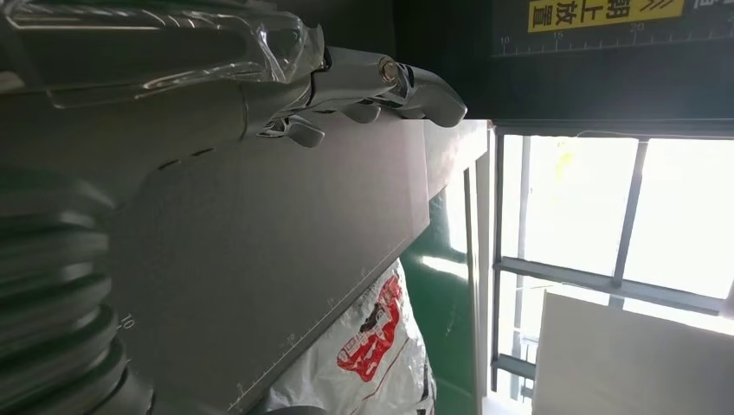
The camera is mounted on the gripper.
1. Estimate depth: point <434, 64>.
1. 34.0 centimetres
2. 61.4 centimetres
1. 34.0 centimetres
